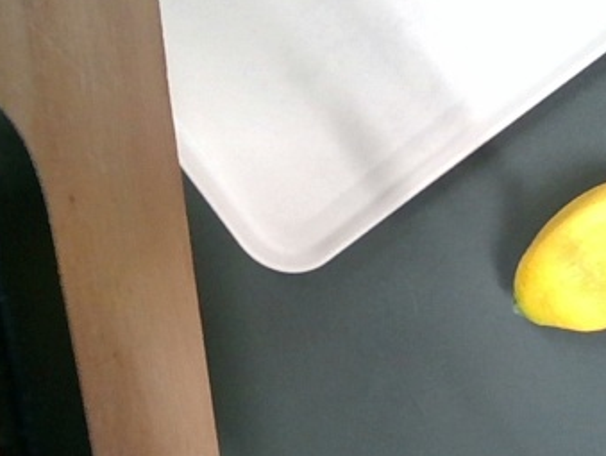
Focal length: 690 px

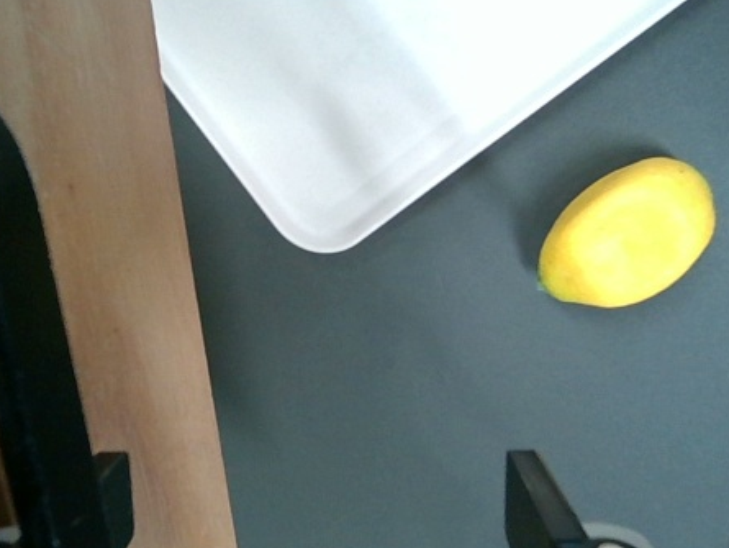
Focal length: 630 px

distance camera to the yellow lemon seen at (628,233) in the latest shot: 10.9 inches
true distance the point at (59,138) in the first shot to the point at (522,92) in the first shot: 8.8 inches
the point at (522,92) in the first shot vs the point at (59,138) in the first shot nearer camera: The point at (59,138) in the first shot
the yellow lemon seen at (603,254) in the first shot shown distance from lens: 10.8 inches
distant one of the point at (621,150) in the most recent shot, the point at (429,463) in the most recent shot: The point at (429,463) in the most recent shot
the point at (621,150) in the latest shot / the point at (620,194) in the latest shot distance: 1.6 inches
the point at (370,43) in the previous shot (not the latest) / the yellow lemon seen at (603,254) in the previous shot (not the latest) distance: 5.7 inches
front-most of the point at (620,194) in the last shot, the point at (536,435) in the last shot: The point at (620,194) in the last shot
